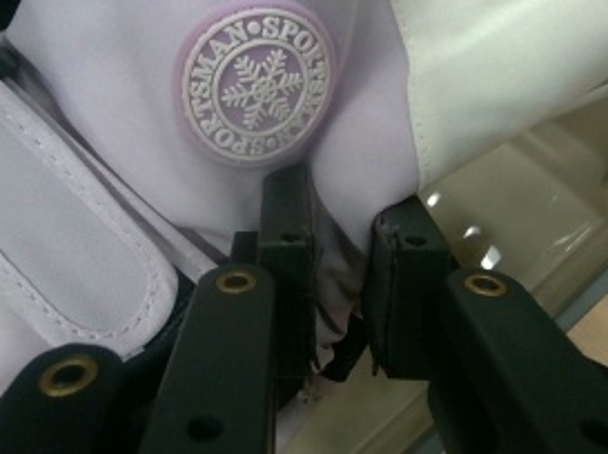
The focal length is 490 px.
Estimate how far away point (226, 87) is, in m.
0.08
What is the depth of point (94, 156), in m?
0.08
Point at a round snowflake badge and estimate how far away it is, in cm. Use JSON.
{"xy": [259, 83], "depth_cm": 7.8}
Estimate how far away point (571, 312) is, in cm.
13.5
